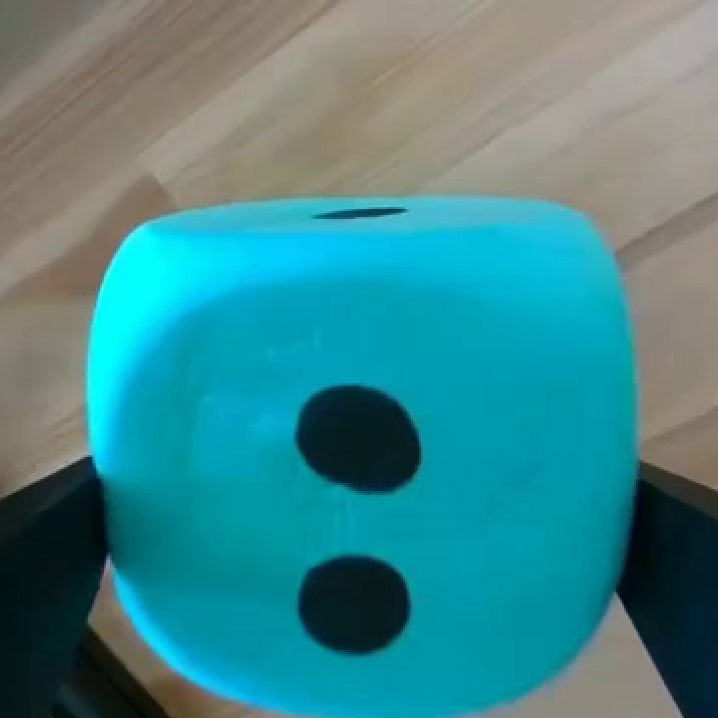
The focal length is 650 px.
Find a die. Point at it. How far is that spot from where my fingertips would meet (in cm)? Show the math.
Where the fingertips would meet: pixel (356, 478), depth ≈ 11.0 cm
Die: pixel (363, 387), depth ≈ 8.3 cm
Forward = object depth − fingertip depth = 8.3 − 11.0 = -2.7 cm
Right of the fingertips ≈ -0.1 cm
Down from the fingertips ≈ -1.6 cm
Total distance = √(forward² + right² + down²) = √((-2.7)² + (-0.1)² + (-1.6)²) = 3.1 cm
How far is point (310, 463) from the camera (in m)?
0.086
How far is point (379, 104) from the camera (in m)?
0.143
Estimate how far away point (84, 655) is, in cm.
19.9
